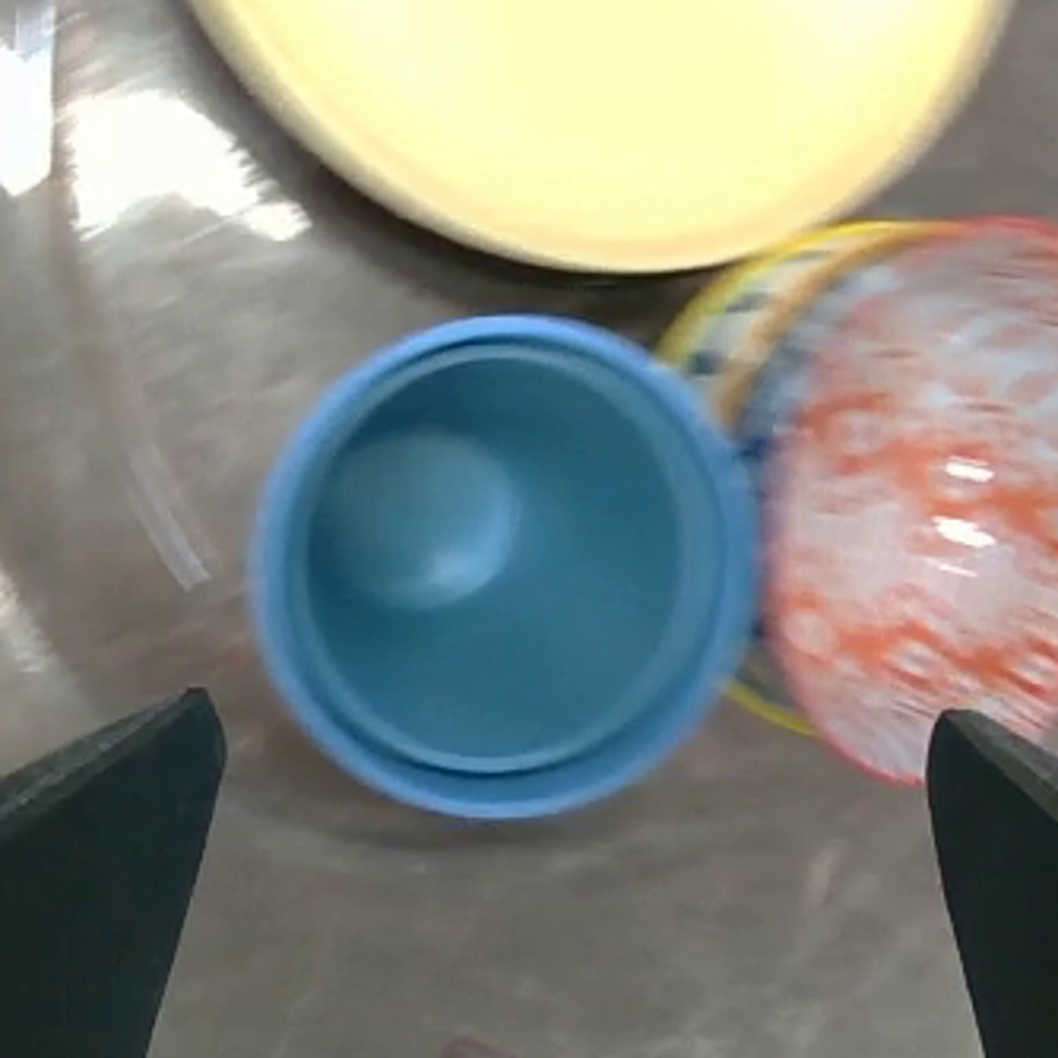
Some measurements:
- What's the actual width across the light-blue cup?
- Something like 3.5 inches.
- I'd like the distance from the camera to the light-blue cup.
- Looks like 13.2 inches.
